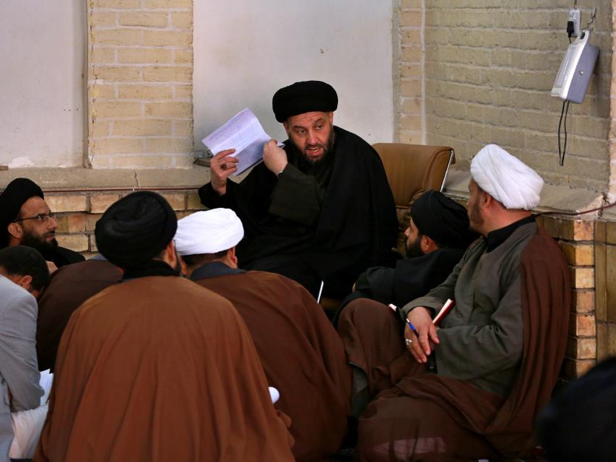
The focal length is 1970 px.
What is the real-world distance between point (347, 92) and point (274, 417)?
20.3ft

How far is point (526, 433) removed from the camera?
841cm

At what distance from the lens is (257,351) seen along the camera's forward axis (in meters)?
8.07

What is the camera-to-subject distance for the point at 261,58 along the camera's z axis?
40.5 feet

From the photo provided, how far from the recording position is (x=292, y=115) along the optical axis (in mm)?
11049

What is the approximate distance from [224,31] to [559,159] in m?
3.05

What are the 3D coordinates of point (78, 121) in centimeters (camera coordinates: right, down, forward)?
(-136, -65, 1165)

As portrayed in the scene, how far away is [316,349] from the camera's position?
8366 millimetres

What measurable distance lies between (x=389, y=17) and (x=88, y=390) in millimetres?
6699

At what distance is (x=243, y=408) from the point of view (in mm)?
6574

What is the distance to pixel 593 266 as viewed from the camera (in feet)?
29.0

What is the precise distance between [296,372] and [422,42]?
15.6 feet

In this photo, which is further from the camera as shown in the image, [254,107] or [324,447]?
[254,107]

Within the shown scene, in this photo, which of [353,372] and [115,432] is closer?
[115,432]

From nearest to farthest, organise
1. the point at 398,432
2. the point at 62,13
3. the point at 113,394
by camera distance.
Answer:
the point at 113,394
the point at 398,432
the point at 62,13

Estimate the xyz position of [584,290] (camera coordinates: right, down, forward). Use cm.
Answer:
(124, 27, 883)

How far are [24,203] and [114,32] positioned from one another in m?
1.19

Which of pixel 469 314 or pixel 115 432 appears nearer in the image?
pixel 115 432

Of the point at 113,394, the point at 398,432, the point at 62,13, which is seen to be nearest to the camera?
the point at 113,394

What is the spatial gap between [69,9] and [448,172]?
7.96ft

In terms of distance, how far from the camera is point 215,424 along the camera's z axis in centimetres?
642

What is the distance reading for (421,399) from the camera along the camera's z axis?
27.8 ft

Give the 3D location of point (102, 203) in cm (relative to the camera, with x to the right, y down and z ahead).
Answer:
(-119, -16, 1140)
